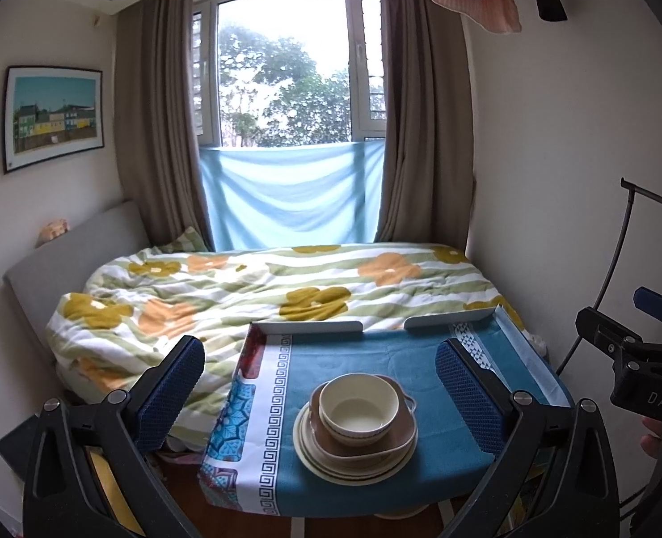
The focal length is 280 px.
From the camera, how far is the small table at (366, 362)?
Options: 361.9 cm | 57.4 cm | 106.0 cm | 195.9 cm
57.4 cm
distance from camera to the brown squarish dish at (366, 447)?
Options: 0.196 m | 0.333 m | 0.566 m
0.333 m
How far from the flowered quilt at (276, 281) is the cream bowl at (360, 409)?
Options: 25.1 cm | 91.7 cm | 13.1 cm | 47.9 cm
91.7 cm
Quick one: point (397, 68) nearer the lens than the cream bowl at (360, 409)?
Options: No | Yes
No
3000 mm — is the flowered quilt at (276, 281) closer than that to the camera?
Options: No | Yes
Yes
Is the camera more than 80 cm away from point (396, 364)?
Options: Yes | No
No
